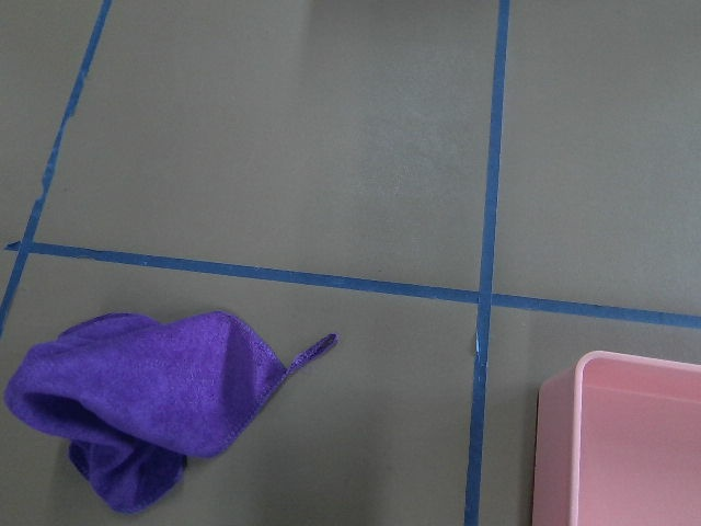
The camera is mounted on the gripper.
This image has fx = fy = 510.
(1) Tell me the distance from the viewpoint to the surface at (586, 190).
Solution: Approximately 43.4 cm.
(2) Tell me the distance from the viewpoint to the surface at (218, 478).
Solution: Approximately 38.9 cm.
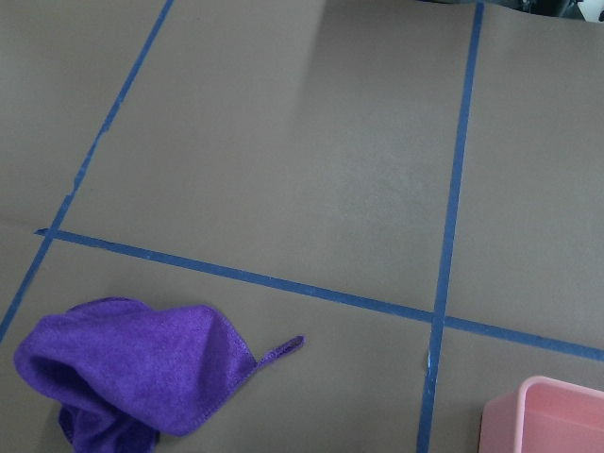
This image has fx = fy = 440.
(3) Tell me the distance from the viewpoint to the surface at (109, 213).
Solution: Approximately 46.6 cm.
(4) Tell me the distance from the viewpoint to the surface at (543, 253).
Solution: Approximately 41.7 cm.
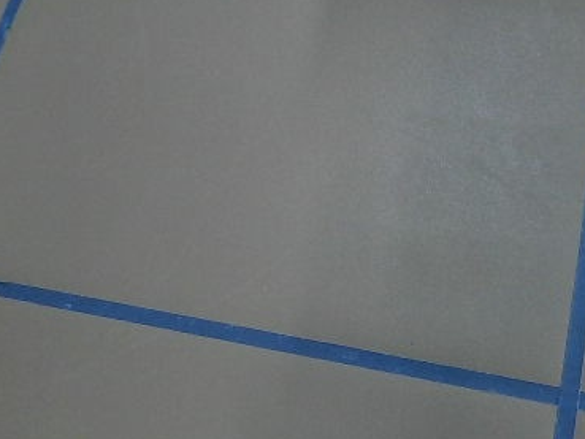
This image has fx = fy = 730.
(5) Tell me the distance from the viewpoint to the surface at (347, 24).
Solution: Approximately 48.8 cm.
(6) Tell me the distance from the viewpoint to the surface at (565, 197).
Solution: Approximately 42.0 cm.
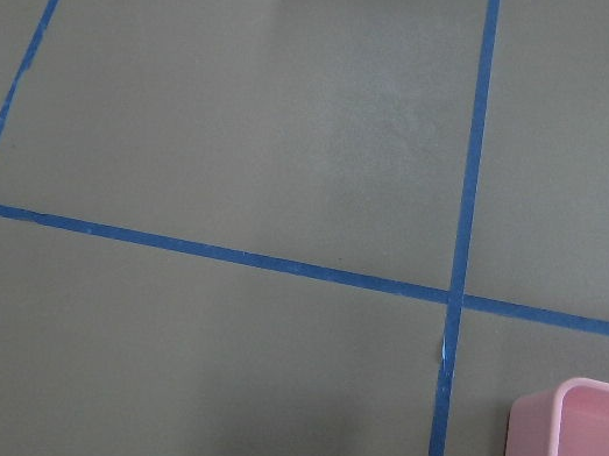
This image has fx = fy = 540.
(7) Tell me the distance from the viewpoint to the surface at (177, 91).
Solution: Approximately 46.2 cm.
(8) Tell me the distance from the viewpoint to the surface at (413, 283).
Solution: Approximately 40.4 cm.
